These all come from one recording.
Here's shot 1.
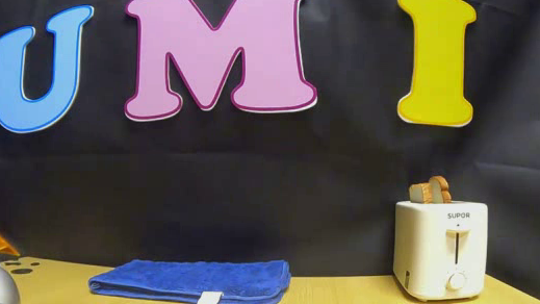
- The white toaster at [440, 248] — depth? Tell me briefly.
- 16.6 inches or so.
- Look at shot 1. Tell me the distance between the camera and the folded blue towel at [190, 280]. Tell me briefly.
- Close to 22.0 inches.
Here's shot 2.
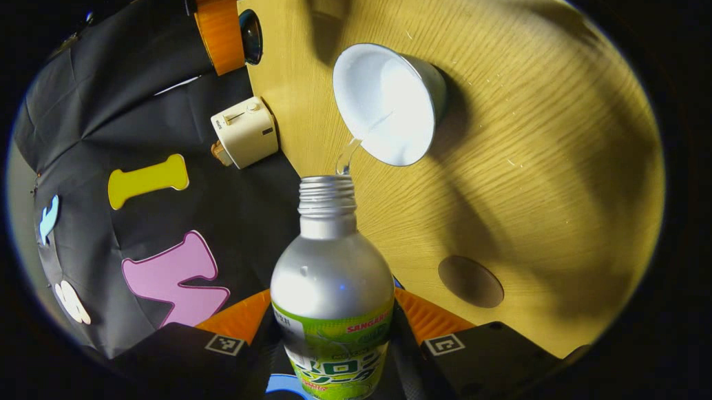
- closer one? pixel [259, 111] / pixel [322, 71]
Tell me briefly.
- Going with pixel [322, 71].
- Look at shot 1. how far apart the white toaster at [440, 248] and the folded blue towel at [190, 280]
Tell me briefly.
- roughly 17.2 inches
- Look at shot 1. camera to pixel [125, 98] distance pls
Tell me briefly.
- About 26.2 inches.
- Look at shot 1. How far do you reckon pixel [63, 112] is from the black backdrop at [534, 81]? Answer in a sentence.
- My estimate is 40.4 inches.
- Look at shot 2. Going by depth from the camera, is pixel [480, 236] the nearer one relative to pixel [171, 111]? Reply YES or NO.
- YES
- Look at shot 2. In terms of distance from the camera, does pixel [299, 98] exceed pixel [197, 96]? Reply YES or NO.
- NO
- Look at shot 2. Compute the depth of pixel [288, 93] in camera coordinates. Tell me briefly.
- Depth: 14.6 inches.
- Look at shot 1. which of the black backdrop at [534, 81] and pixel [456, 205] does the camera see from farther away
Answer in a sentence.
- It would be the black backdrop at [534, 81].
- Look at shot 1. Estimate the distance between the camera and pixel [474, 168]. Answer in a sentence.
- That's 23.0 inches.
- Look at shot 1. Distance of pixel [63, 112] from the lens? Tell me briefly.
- Roughly 25.9 inches from the viewpoint.
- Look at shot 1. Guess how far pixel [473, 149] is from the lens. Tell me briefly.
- 23.1 inches, roughly.
